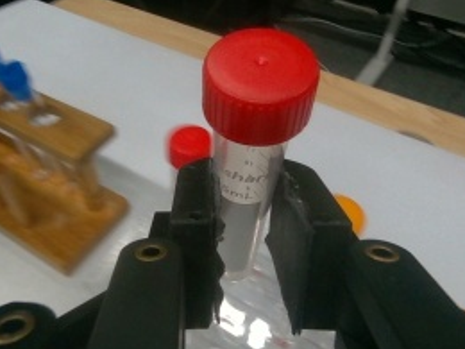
the red screw cap seen at x=260, y=65 grasp width: 0.6 in.
